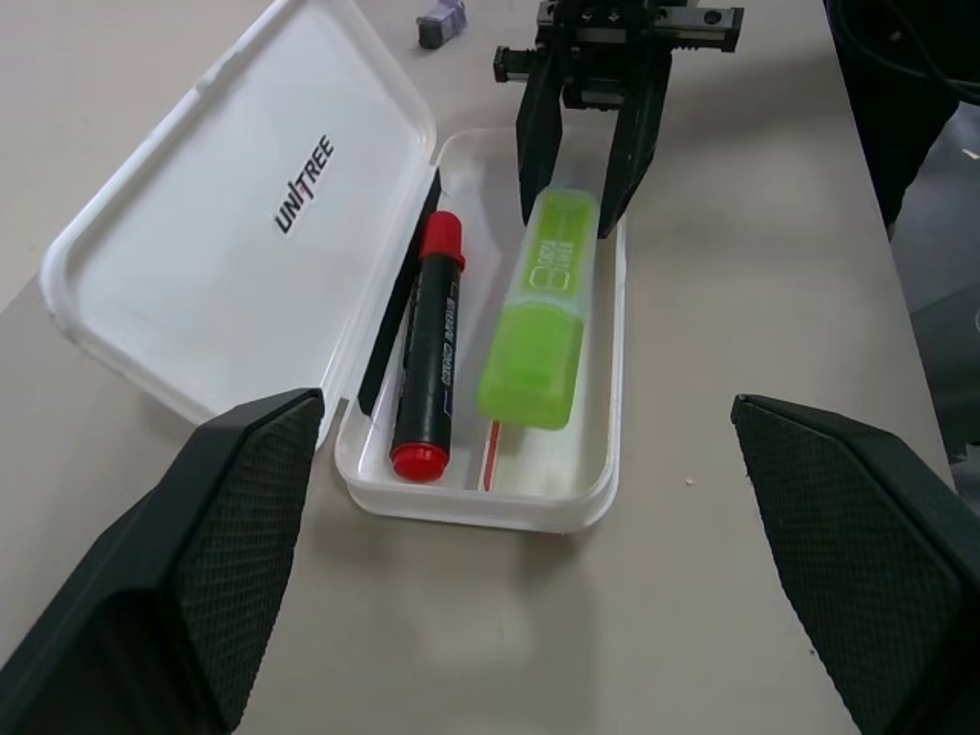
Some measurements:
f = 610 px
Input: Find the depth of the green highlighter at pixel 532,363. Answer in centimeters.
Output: Around 17.8 cm.
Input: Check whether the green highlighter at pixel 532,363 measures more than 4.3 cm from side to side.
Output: No
